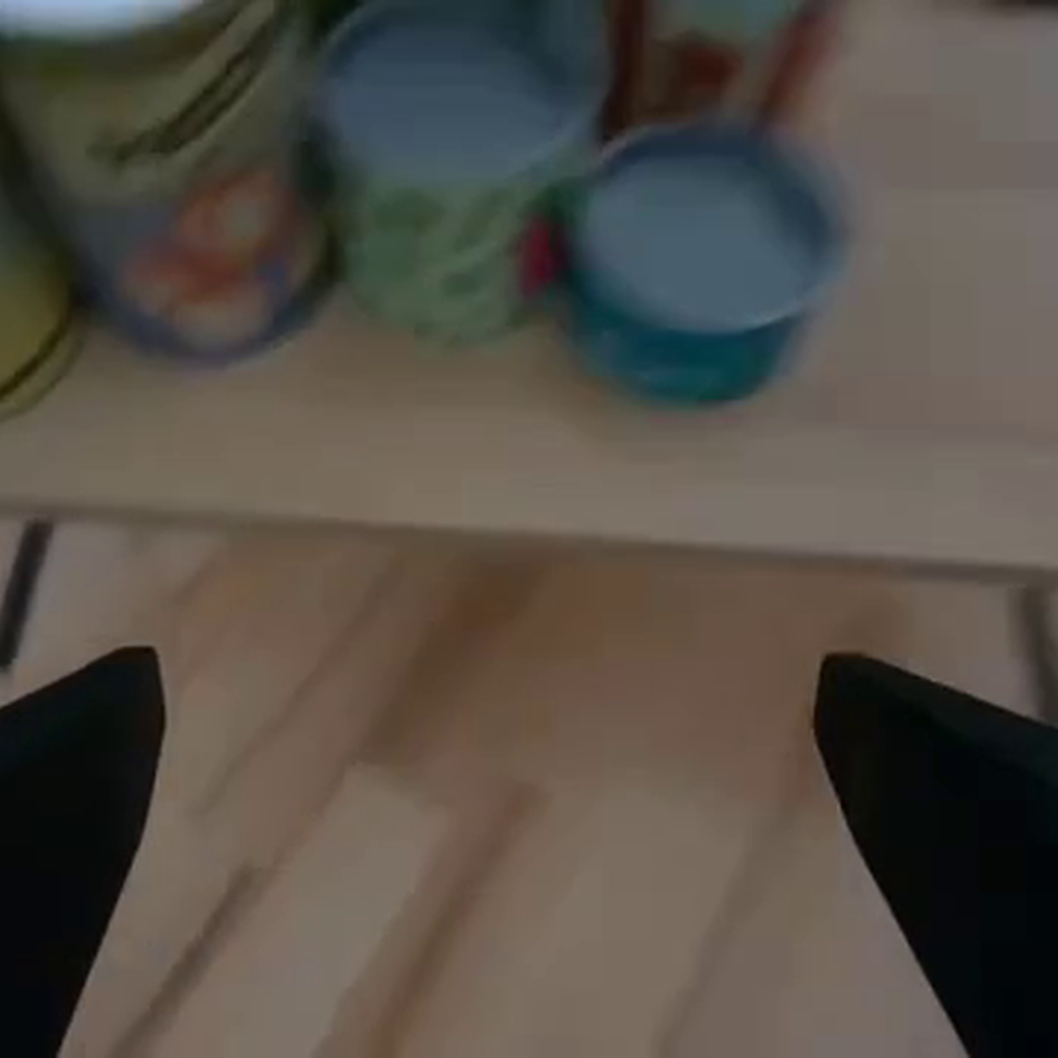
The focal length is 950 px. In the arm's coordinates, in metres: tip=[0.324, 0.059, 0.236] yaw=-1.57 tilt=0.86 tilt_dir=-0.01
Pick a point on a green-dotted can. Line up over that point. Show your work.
Green-dotted can: at (456, 104)
Going straight down, the gripper lands at: (448, 948)
Offset right in the picture: about -0.001 m
Offset up in the picture: about 0.155 m
Picture right, in the arm's axes = (cos(yaw), sin(yaw)) = (cos(-1.57), sin(-1.57)) = (0.001, -1.000)
Picture up, in the arm's axes = (-sin(yaw), cos(yaw)) = (1.000, 0.001)
Move = offset right * picture right + offset up * picture up = -0.001 * (0.001, -1.000) + 0.155 * (1.000, 0.001) = (0.155, 0.001) m
Goal = tip + move = (0.324, 0.059) + (0.155, 0.001) = (0.479, 0.060) m
Length of the move = sqrt(0.155^2 + 0.001^2) = 0.155 m
Lined up before the move (within 0.02 m)? 0.155 >= 0.02, so no
